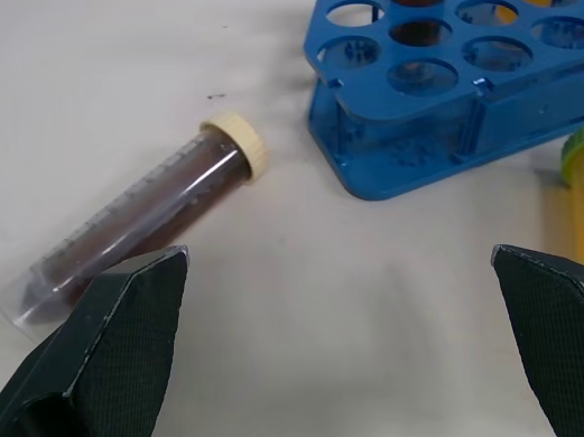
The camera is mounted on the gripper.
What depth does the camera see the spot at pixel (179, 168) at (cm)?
18.1 cm
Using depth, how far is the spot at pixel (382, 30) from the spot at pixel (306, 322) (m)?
0.136 m
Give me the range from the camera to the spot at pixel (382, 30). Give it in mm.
202 mm
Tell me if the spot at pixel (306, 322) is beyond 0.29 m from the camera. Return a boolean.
false
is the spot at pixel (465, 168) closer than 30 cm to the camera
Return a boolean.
true
